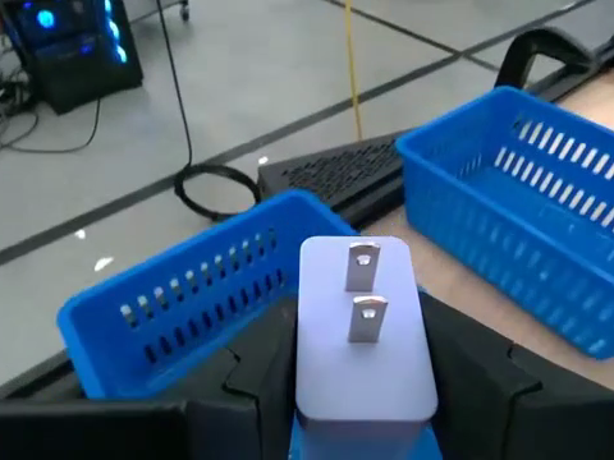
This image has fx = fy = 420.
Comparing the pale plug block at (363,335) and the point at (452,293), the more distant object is the point at (452,293).
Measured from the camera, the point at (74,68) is 1916 millimeters away.
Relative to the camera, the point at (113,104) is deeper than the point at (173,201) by 475 millimeters.
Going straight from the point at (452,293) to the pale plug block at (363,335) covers 152 millimeters.
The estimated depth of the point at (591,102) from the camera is 370 millimeters.
